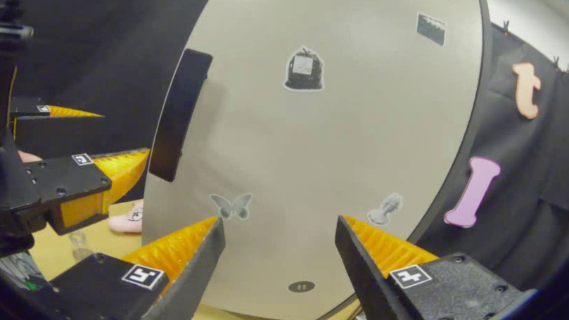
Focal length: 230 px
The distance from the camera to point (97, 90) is 26.9 centimetres.
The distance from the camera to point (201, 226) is 13.3 centimetres.
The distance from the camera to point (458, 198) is 58.0 centimetres.
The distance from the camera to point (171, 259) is 9.2 centimetres.
